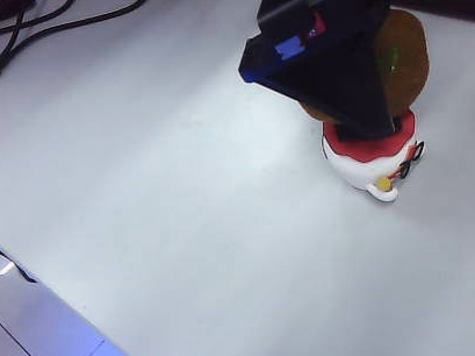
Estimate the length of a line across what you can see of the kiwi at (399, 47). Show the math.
Real size ~ 4.7 cm
Opposite edges: (395, 11), (408, 108)
Apparent size = sqrt((408 - 395)**2 + (108 - 11)**2) = 98 px
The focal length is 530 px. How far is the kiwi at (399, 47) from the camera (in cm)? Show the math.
Depth = focal length * real size / apparent size = 530 * 4.7 / 98 = 25.4 cm
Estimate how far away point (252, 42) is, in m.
0.21
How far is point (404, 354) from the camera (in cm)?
27.2
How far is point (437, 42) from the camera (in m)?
0.39
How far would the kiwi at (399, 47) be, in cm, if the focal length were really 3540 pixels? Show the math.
Depth = focal length * real size / apparent size = 3540 * 4.7 / 98 = 169.8 cm
